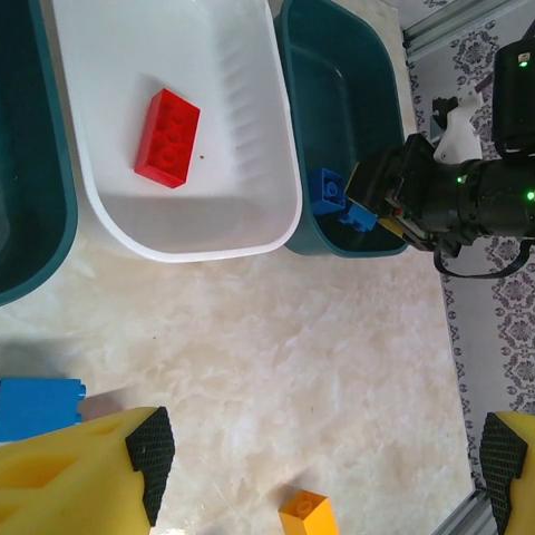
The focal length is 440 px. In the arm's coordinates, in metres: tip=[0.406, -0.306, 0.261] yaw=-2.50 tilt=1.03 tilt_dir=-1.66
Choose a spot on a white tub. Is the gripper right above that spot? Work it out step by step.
White tub: at (242, 212)
Where the gripper would land: (30, 396)
Gap right in the picture ≈ 0.142 m
Gap up in the picture ≈ 0.148 m
Picture right, in the arm's axes = (cos(yaw), sin(yaw)) = (cos(-2.50), sin(-2.50)) = (-0.801, -0.598)
Picture up, in the arm's axes = (-sin(yaw), cos(yaw)) = (0.598, -0.801)
Move = gap right × picture right + gap up × picture up = 0.142 × (-0.801, -0.598) + 0.148 × (0.598, -0.801) = (-0.025, -0.203) m
New position = tip + move = (0.406, -0.306) + (-0.025, -0.203) = (0.381, -0.509) m
Length of the move = √((-0.025)² + (-0.203)²) = 0.205 m
Lined up (within 0.02 m)? 0.205 ≥ 0.02, so no
